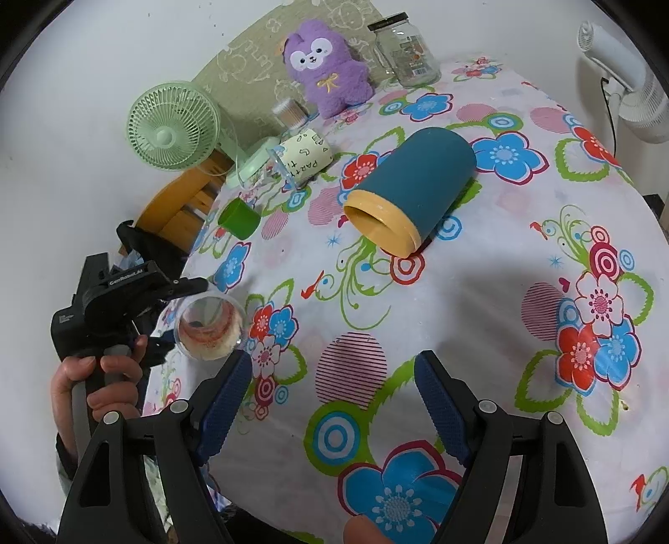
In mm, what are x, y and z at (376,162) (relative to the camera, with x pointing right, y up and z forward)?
(52, 146, 276)

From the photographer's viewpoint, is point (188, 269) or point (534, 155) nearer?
point (534, 155)

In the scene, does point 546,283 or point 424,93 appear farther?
point 424,93

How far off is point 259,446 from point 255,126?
0.69m

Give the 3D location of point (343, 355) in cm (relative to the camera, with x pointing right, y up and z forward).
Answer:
(0.9, -5.1, 18.7)

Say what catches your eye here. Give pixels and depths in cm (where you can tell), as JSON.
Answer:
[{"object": "flowered tablecloth", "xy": [460, 318], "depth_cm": 15.0}, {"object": "printed cup", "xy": [303, 157], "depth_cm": 29.8}, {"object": "white fan", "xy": [627, 75]}, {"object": "glass jar", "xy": [406, 50]}, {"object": "purple plush", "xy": [326, 67], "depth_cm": 34.7}, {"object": "green fan", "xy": [174, 126], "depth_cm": 35.3}]

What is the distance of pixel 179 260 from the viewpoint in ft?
3.26

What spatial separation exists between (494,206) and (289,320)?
0.20 m

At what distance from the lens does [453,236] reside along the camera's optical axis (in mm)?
178

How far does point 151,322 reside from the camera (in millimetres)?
862

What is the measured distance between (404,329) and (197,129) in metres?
0.50

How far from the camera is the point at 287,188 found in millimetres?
371

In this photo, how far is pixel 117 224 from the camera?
0.90m

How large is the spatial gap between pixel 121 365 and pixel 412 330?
23.5 cm

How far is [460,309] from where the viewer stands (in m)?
0.15

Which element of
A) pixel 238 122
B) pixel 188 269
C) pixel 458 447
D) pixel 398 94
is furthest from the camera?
pixel 238 122

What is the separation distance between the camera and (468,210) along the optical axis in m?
0.18

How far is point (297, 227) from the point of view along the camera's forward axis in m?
0.30
